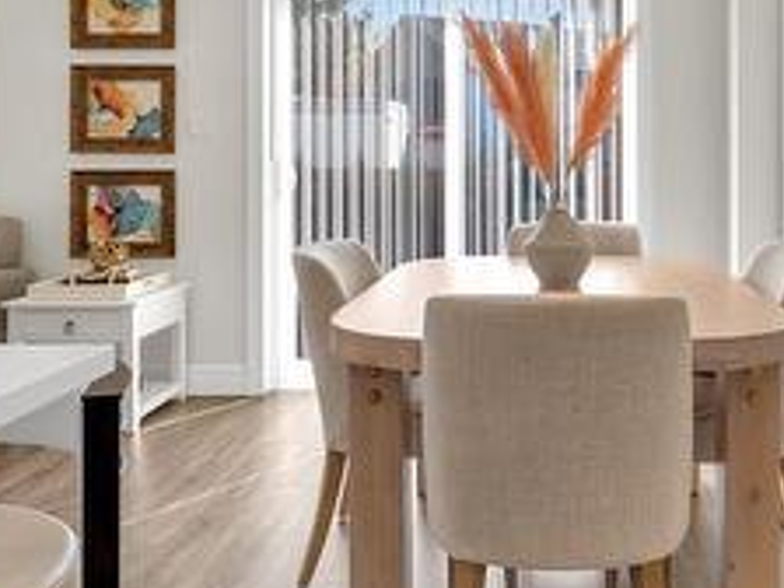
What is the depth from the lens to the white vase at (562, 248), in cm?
258.6
